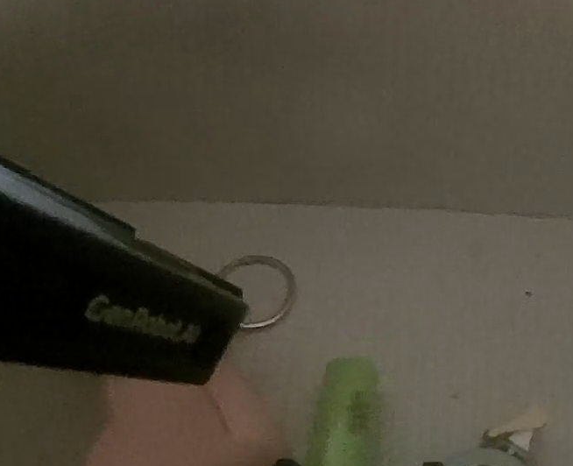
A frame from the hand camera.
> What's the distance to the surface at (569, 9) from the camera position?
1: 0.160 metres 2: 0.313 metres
1
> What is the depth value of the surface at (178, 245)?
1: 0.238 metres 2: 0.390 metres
1
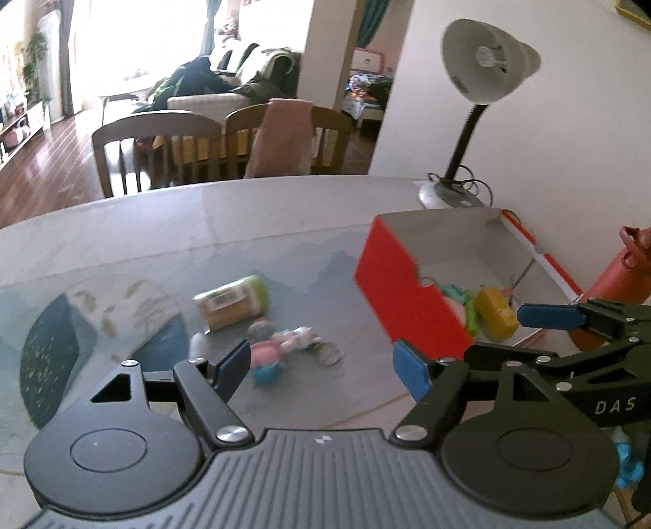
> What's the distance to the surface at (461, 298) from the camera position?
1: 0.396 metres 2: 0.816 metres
1
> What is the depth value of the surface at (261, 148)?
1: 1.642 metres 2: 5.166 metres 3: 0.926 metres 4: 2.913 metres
3
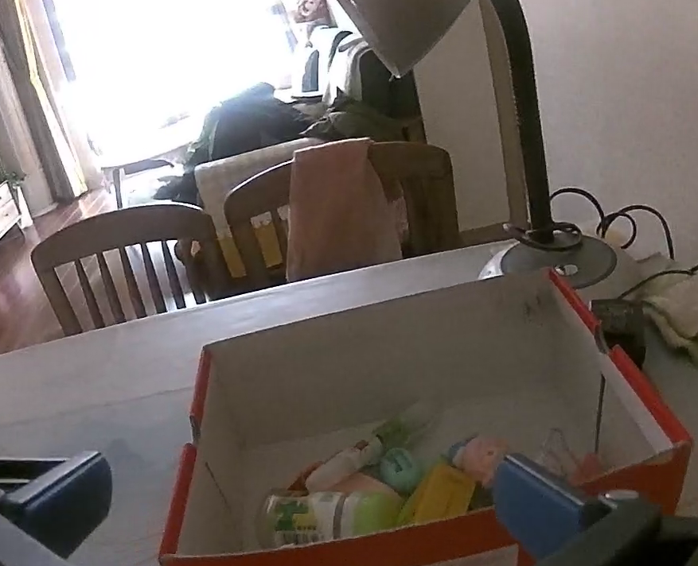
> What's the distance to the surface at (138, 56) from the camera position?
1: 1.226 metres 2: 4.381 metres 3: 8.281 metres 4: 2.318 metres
2
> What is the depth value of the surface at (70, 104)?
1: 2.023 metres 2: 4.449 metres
2
